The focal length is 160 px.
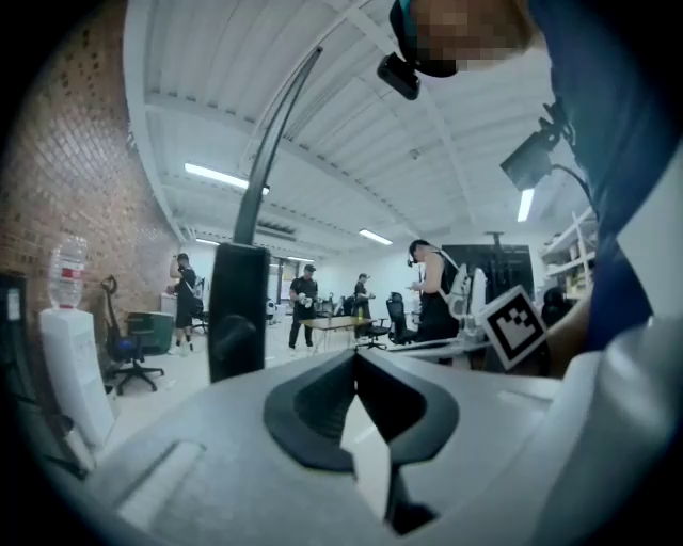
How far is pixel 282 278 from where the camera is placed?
405.4cm

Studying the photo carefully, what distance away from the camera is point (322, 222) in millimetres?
3461

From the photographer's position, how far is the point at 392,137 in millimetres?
1371

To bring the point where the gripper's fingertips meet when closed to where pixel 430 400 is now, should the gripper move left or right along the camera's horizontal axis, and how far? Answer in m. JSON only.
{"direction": "right", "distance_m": 0.029}

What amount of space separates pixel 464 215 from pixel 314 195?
298.7 centimetres

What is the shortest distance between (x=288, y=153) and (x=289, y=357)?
264.2 cm

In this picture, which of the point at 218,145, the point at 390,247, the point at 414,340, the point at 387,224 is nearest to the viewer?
the point at 218,145

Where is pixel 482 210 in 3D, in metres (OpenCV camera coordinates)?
(2.682, -1.189, 2.445)

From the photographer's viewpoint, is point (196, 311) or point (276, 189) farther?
point (196, 311)

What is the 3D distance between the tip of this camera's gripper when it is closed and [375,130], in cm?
193.8

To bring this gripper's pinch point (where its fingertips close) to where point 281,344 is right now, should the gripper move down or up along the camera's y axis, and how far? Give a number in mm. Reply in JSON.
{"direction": "down", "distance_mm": 1261}

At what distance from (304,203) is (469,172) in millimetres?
2648

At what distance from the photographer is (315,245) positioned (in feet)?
14.409

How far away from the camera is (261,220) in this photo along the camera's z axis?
3274 mm

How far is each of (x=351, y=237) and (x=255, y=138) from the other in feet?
10.273

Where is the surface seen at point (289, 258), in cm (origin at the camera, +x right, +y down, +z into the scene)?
(-149.0, -35.0, 419.4)

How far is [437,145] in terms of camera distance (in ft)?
4.511

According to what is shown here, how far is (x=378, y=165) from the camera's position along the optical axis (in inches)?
71.51

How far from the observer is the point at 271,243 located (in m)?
4.005

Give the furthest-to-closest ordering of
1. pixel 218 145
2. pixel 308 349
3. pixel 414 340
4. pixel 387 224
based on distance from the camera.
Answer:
pixel 387 224 → pixel 308 349 → pixel 414 340 → pixel 218 145

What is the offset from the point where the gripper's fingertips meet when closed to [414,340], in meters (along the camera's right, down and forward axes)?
(0.975, 0.927, 1.952)

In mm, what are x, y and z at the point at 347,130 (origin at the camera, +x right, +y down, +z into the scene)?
(25, -1444, 1330)

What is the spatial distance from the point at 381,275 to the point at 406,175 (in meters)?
2.542

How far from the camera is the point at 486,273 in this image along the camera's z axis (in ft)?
4.122

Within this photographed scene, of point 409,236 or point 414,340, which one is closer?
point 414,340

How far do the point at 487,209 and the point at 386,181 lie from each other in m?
2.156
